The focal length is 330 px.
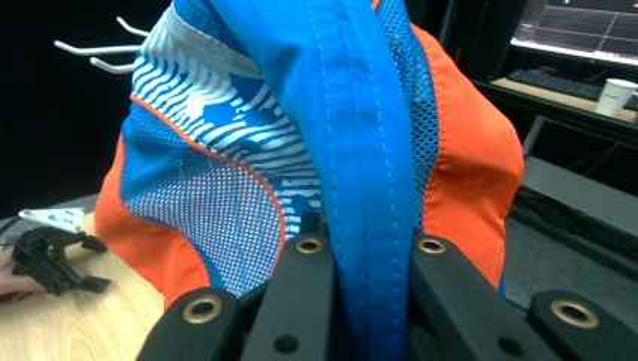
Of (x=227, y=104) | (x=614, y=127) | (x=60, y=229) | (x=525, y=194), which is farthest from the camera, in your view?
(x=525, y=194)

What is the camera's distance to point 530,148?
1.461 m

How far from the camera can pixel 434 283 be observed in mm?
64

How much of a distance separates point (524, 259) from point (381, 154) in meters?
1.746

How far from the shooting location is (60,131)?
1084 mm

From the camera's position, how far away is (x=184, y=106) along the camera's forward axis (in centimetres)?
13.0

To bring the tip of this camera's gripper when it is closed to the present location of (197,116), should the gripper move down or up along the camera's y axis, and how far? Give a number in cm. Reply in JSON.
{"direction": "up", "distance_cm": 3.1}

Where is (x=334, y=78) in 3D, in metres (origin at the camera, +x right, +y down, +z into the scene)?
(0.004, -0.023, 0.074)

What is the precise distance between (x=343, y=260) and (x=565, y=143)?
1.936 meters

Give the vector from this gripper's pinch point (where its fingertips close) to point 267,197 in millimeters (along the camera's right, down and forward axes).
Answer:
(-28, 0, 12)

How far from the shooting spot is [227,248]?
133 millimetres

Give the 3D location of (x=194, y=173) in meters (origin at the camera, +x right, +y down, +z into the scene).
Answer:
(-0.051, -0.003, 0.134)

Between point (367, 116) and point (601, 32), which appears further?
point (601, 32)

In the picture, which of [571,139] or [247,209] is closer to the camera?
[247,209]

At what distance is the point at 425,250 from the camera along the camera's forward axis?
0.076 metres

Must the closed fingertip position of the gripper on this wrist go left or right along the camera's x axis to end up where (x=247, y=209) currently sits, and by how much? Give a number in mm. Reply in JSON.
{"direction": "left", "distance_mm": 36}

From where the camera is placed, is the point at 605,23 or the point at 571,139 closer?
the point at 605,23

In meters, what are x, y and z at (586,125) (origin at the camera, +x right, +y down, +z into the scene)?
(0.756, -0.154, 0.916)

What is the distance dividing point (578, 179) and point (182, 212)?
68.03 inches

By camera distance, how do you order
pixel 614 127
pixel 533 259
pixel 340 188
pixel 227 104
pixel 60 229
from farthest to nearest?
pixel 533 259 > pixel 614 127 > pixel 60 229 > pixel 227 104 > pixel 340 188

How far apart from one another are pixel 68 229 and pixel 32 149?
2.782 ft

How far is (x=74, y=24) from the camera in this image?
2.939 feet

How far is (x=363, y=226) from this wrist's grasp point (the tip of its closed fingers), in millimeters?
40

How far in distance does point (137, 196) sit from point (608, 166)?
1.938 m

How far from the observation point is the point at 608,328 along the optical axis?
0.172 ft

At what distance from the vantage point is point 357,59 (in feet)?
0.245

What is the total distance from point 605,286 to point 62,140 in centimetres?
220.5
